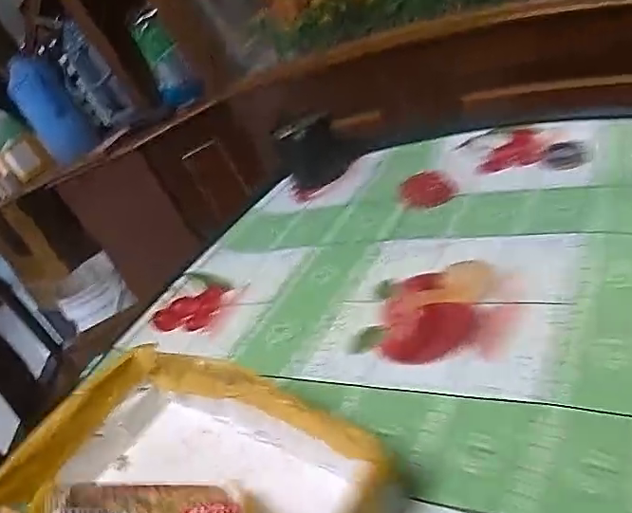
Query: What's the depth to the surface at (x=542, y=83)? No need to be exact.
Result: ~1.03m
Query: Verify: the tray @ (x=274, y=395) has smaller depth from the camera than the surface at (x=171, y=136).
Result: yes
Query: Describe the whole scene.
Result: A table with a green and white fruit-patterned cover fills much of the view, with a yellow-edged tray with a white inside at the front. Behind it is dark brown wooden furniture, with a blue container and other items at the upper left. The picture is tilted and somewhat blurry.
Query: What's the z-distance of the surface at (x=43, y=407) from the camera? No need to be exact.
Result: ~0.99m
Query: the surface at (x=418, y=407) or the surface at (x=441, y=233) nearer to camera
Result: the surface at (x=418, y=407)
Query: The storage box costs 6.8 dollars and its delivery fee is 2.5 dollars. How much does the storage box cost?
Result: 6.8 dollars
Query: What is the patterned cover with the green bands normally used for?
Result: Covering and protecting a table
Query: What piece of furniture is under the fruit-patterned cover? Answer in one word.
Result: Table
